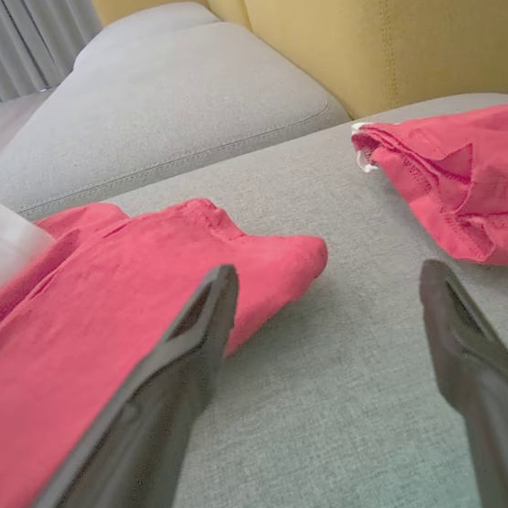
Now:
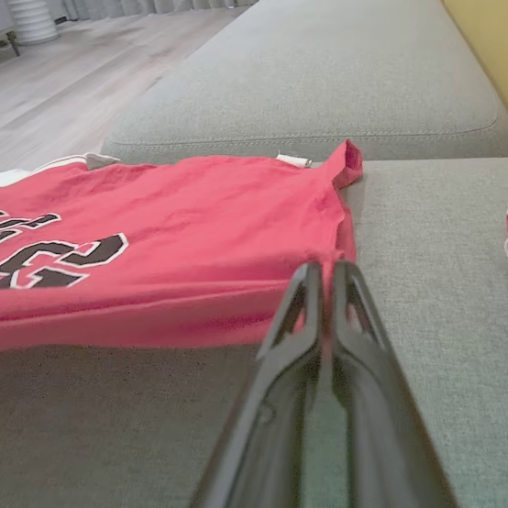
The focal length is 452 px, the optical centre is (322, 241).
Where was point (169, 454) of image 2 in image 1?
hidden
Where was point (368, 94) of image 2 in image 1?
[211, 112]
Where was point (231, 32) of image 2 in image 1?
[56, 99]
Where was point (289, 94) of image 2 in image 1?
[136, 132]
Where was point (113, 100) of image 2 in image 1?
out of view
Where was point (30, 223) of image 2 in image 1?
out of view
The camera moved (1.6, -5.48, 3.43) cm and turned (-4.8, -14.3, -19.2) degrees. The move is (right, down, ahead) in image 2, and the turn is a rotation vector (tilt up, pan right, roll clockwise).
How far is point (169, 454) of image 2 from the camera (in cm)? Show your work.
Match in image 1: hidden, so can't triangulate
Depth by eye ≈ 18.0 cm
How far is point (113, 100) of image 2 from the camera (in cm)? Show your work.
Match in image 1: out of view, so can't triangulate
Depth by eye ≈ 177.8 cm
